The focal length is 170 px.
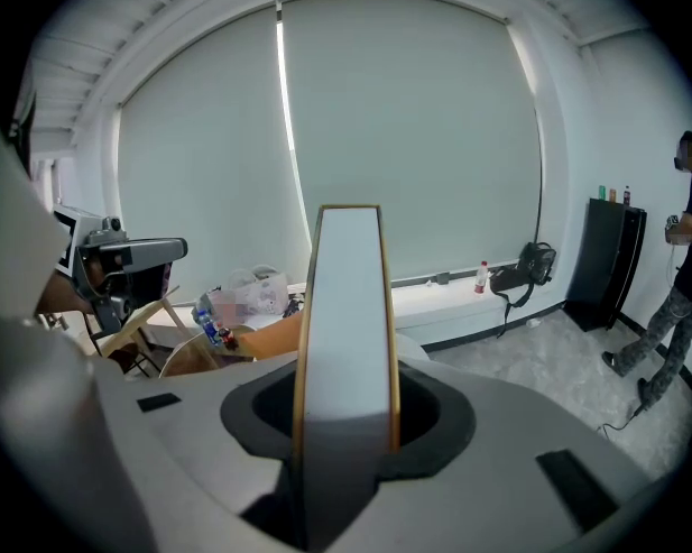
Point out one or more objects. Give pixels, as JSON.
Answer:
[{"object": "person", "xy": [674, 313]}]

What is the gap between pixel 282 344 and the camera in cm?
53.2

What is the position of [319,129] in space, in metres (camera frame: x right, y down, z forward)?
(-0.140, -0.751, 0.702)

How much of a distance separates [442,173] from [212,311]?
1.739m

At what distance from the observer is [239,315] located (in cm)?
99.6

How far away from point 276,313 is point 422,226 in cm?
105.4

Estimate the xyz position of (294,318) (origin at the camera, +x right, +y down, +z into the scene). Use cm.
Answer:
(-20.0, 16.2, 64.0)

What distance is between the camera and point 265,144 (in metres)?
0.751

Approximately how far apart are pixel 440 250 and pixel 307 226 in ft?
2.727

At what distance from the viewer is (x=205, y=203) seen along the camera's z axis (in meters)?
0.875

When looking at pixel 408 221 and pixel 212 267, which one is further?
pixel 212 267

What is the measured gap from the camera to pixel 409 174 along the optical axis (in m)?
0.794

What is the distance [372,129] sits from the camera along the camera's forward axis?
2.297 feet

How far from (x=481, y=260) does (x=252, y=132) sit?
165.6cm

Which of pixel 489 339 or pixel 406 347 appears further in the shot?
pixel 489 339

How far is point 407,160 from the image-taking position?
2.506ft

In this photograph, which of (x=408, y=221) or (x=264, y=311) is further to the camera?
(x=264, y=311)

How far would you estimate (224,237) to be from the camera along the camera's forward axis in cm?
98.0
